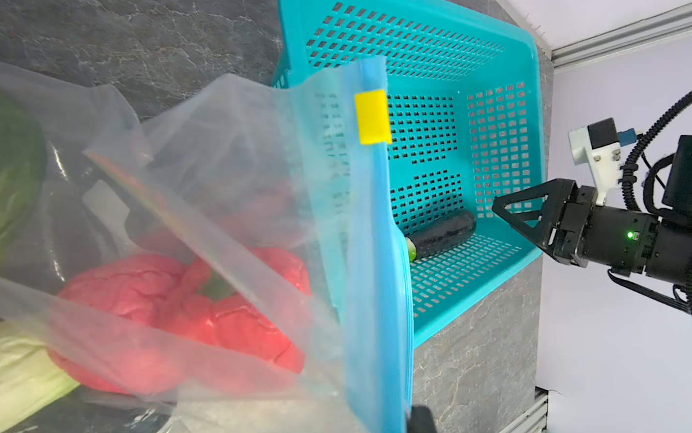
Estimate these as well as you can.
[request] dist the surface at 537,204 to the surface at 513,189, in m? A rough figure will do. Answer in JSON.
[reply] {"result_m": 0.05}
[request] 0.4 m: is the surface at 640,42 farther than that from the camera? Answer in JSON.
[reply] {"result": true}
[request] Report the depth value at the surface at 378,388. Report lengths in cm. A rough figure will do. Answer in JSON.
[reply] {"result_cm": 7}
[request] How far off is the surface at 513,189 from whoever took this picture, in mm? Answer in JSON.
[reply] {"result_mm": 435}
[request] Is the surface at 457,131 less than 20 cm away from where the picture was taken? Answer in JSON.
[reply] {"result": false}
